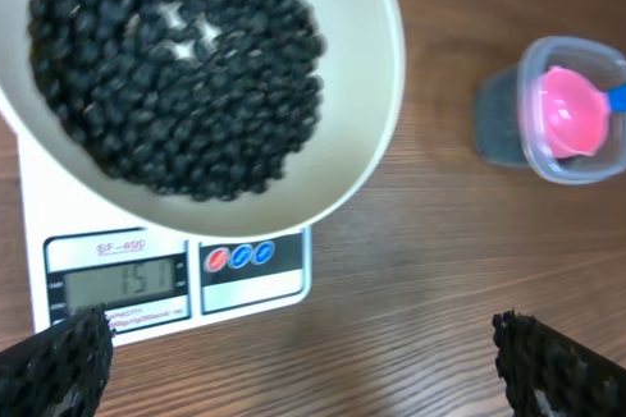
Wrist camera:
Seen from the wrist camera, the pink scoop is offset from the fingertips by 21.4 cm to the right.
The separation between the fingertips and the scale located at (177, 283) measures 15.2 cm.
Looking down the gripper's axis, the fingertips are behind the pink scoop by 26.8 cm.
